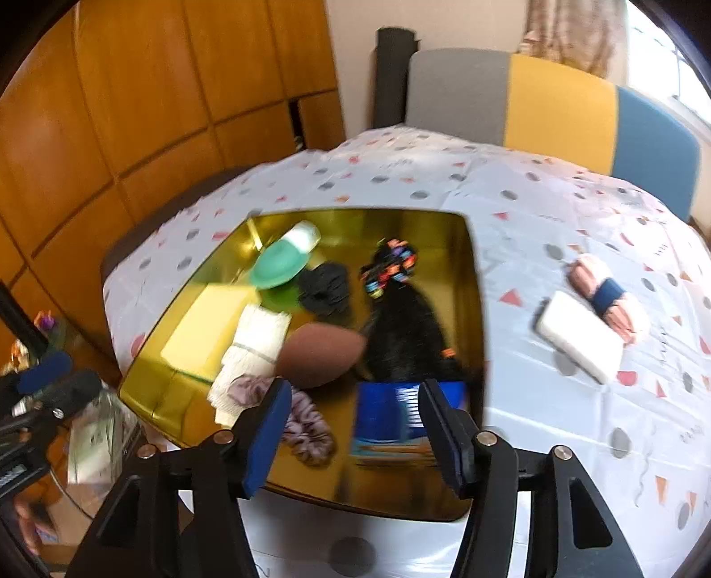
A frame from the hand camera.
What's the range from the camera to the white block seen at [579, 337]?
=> 0.187 m
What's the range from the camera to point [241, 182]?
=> 0.628 m
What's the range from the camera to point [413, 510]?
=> 0.131 m
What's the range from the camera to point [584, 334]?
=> 0.187 m
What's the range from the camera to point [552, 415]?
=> 0.160 m
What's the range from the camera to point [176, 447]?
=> 0.176 m
